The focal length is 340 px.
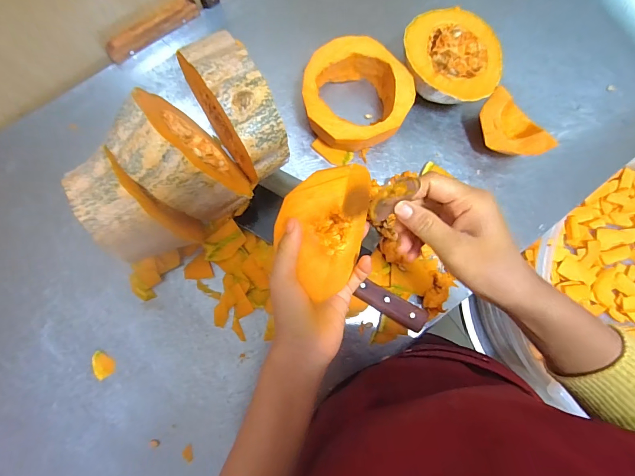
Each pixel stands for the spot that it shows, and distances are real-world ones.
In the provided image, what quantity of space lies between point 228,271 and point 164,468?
0.900ft

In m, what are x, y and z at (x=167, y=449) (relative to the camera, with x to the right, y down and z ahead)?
(-0.202, 0.284, 0.461)

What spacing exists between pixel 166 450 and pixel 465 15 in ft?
2.446

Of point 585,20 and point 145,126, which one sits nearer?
point 145,126

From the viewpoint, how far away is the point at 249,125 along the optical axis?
35.6 cm

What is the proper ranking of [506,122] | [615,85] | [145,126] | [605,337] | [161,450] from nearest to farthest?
1. [605,337]
2. [145,126]
3. [161,450]
4. [506,122]
5. [615,85]

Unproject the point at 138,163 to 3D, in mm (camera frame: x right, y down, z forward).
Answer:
(-182, -76, 350)

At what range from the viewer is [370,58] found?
50.0 centimetres

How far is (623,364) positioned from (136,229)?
1.472 ft

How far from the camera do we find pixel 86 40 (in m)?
0.475

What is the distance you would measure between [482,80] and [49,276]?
65.9 centimetres

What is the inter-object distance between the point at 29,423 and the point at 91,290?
18.6 cm

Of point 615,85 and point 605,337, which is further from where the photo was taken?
point 615,85

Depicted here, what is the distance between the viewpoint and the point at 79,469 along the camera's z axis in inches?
17.51

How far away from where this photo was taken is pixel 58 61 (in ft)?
1.566

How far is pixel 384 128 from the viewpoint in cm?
47.7

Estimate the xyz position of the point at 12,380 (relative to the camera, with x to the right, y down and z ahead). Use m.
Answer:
(-0.406, 0.190, 0.458)

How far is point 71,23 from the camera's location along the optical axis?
44.4 centimetres

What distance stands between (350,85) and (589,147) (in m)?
0.404

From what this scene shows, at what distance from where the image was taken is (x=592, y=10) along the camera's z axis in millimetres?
655

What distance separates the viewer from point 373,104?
0.537m

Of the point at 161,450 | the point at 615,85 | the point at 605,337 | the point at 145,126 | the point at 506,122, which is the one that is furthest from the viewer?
the point at 615,85
